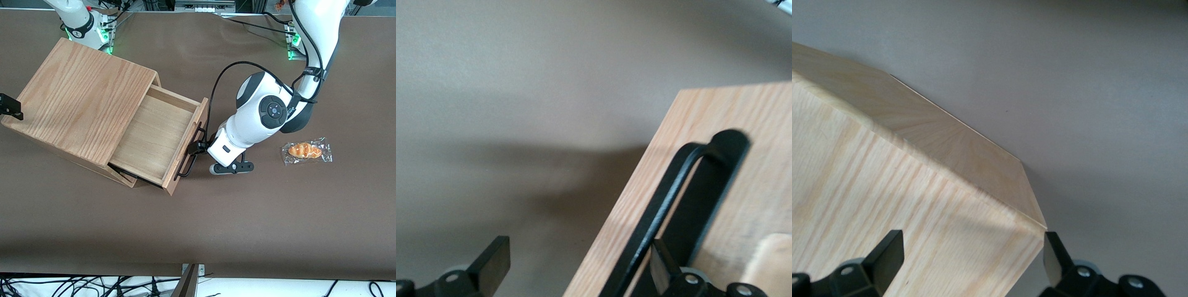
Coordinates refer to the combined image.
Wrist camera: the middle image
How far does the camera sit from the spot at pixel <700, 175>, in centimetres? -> about 16.9 cm
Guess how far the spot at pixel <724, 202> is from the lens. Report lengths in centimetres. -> about 15.3 cm
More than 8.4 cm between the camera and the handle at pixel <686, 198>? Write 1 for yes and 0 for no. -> 1
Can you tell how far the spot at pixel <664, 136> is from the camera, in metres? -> about 0.227 m
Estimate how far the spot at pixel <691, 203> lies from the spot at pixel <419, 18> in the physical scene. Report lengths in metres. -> about 0.344 m
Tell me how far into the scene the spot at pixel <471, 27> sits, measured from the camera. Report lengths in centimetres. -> about 29.4 cm
